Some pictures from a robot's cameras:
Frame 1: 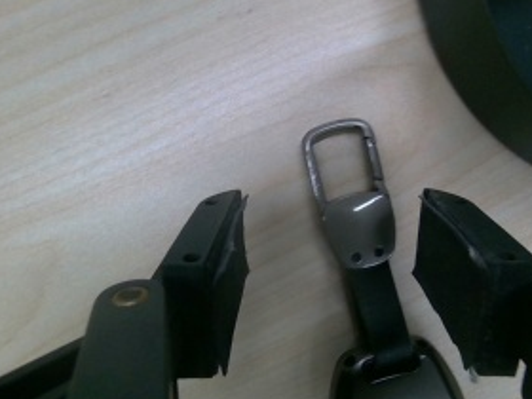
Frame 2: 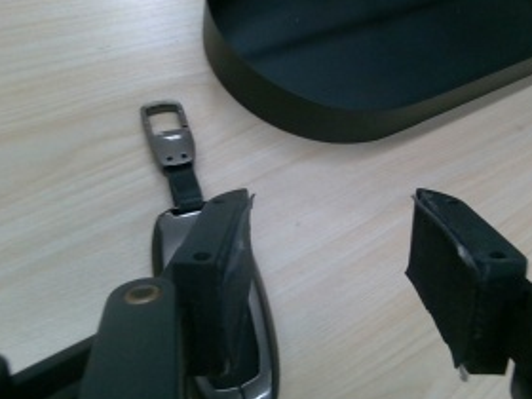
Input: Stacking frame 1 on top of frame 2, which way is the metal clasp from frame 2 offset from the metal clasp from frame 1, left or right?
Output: left
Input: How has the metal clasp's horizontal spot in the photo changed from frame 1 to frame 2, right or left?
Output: left
